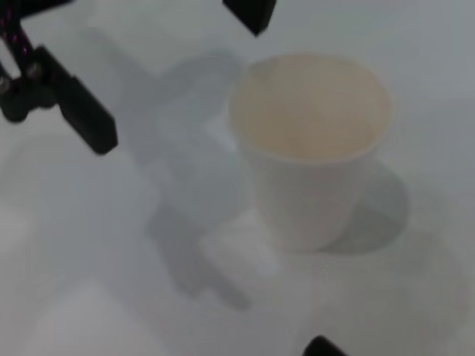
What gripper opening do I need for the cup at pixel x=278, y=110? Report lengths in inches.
Somewhere near 2.5 inches.

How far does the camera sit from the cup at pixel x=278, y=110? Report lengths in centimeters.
26.6 centimeters, roughly.

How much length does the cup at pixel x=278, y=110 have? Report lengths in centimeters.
About 9.5 centimeters, I think.

